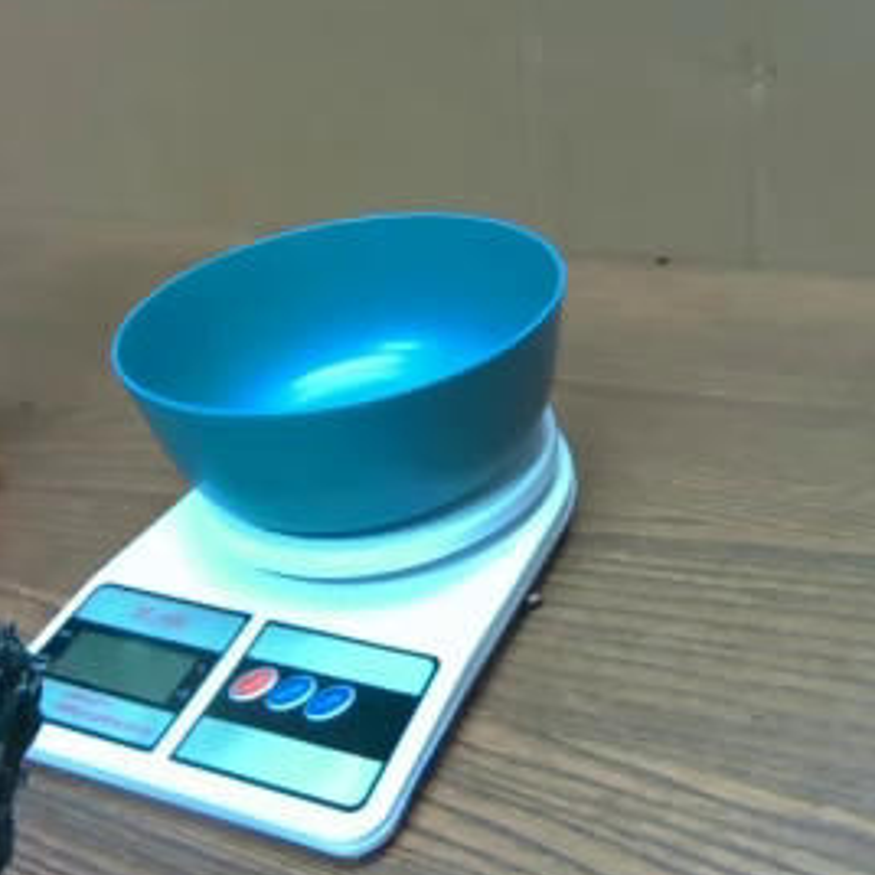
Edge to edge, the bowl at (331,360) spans 0.138 metres.
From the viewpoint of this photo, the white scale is 0.347 metres away.
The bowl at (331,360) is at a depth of 0.470 metres.
